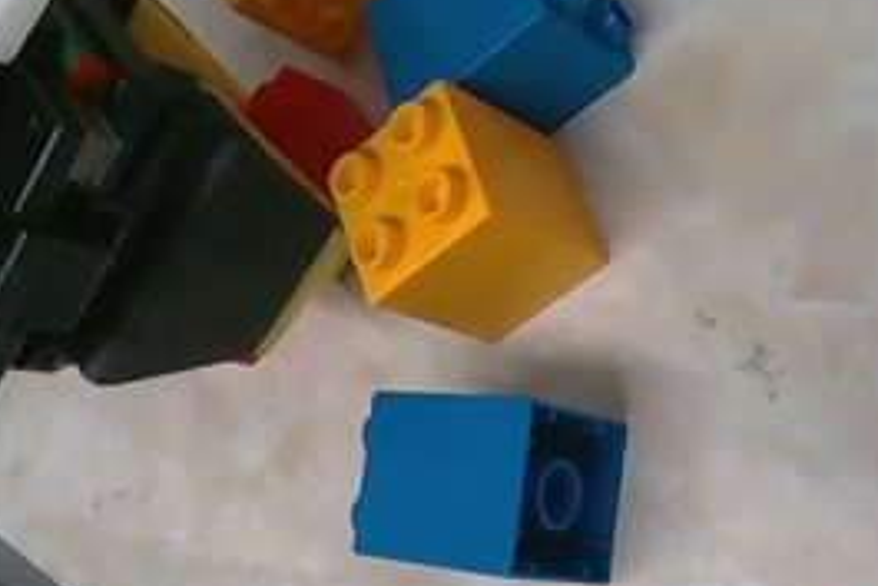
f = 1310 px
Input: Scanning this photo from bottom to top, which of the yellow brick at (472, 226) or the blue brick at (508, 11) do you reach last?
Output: The blue brick
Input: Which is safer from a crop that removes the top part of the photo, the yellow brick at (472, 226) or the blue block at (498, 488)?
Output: The blue block
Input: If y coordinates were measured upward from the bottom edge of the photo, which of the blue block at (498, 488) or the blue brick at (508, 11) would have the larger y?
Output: The blue brick
